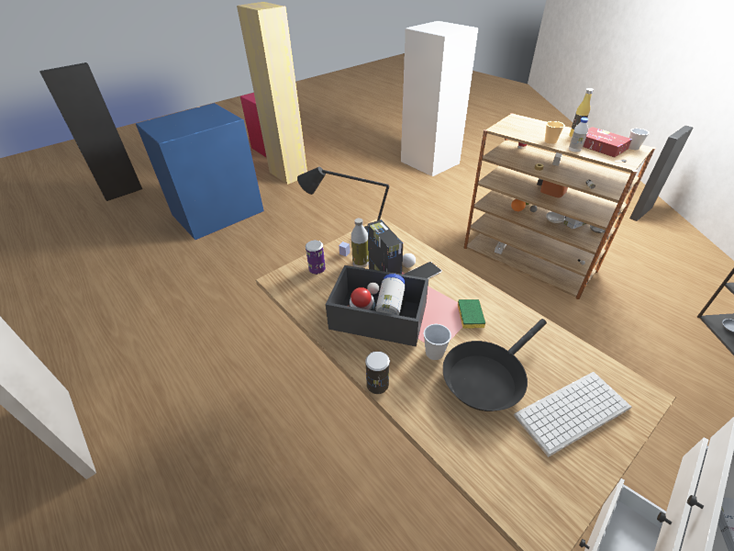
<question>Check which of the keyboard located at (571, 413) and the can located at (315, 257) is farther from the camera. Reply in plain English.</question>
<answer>The can is the farther one.</answer>
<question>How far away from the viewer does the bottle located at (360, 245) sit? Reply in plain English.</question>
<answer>That's 1.54 m.</answer>
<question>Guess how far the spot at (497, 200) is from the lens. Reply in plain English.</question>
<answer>2.57 m or so.</answer>
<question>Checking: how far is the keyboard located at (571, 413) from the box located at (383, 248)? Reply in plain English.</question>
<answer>That's roughly 0.74 m.</answer>
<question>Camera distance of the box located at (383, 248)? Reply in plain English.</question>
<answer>I'd say 1.40 m.</answer>
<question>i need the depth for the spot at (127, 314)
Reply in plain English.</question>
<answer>Somewhere near 2.36 m.</answer>
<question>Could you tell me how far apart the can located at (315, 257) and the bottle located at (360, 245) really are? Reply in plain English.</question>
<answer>approx 0.17 m</answer>
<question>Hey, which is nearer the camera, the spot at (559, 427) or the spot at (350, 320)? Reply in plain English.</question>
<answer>The spot at (559, 427) is nearer the lens.</answer>
